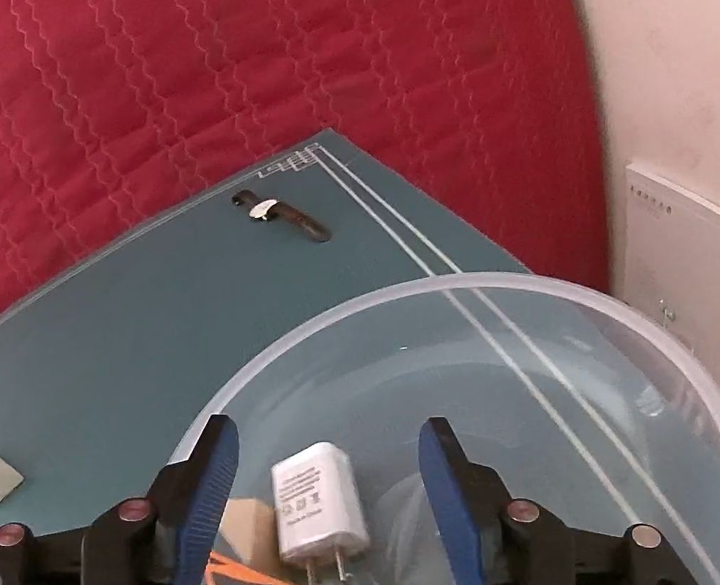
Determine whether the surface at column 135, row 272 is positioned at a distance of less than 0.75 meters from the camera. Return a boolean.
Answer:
true
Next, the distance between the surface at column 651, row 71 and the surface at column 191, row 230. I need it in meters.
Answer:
Just about 0.716 meters.
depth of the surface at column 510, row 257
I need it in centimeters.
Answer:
It's about 25.5 centimeters away.
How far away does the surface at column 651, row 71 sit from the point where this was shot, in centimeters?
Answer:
I'd estimate 52.3 centimeters.
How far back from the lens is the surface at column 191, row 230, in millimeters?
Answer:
About 456 millimeters from the camera.
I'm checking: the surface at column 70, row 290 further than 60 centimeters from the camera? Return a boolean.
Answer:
false
